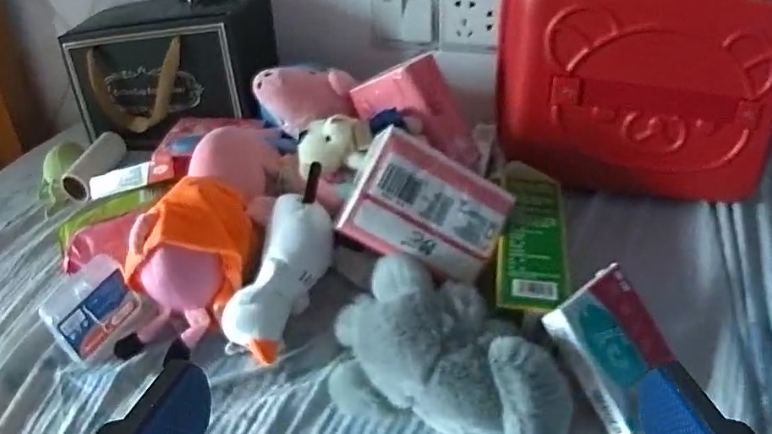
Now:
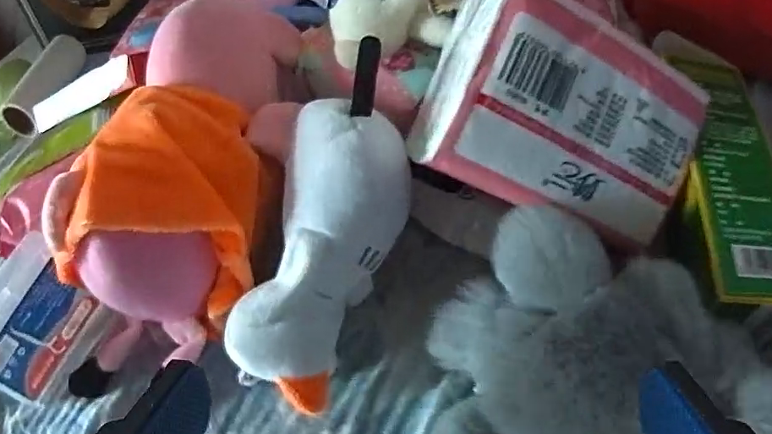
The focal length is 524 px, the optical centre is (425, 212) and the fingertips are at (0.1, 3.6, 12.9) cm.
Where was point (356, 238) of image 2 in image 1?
[299, 264]
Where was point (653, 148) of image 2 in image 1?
[470, 227]
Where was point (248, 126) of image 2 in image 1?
[247, 206]
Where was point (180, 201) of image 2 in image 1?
[209, 236]
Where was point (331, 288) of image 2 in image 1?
[284, 290]
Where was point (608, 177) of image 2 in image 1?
[440, 242]
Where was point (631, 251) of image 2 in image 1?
[445, 279]
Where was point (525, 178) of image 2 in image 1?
[391, 240]
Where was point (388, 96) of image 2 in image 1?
[326, 196]
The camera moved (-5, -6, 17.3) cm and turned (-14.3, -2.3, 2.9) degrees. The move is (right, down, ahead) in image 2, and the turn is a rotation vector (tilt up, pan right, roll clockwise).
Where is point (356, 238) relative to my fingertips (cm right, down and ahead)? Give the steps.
Same point in image 1: (299, 264)
Lens distortion: small
Without the rotation = (299, 264) rotated by (14.3, 2.3, -2.9) degrees = (320, 138)
Parallax in y = 138 - 238 = -100 px
Pixels from centre = 138 - 212 = -74 px
Depth = (focal length * move down - pixels from centre * move ahead) / parallax = (524 * (-6) - (-74) * 17.3) / (-100) = (-3144 - (-1280.2)) / (-100) = -1863.8 / (-100) = 18.6 cm
Right of the camera = (x - centre x) * depth / focal length = (356 - 425) * 18.6 / 524 = -2.4 cm
Down from the camera = (y - centre y) * depth / focal length = (238 - 212) * 18.6 / 524 = 0.9 cm
Offset = (right, down, depth) - fingertips = (-2.4, 0.9, 18.6) - (0.1, 3.6, 12.9) = (-2.5, -2.7, 5.7) cm
Between the fingers? no
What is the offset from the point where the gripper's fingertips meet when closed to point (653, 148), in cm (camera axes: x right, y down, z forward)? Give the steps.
Same point in image 1: (470, 227)
Lens distortion: too large to triangulate
Depth by eye ~ 20.7 cm
Right of the camera ~ 9.7 cm
Down from the camera ~ -2.7 cm
Offset = (right, down, depth) - fingertips = (9.7, -2.7, 20.7) - (0.1, 3.6, 12.9) = (9.6, -6.3, 7.8) cm
Between the fingers? no
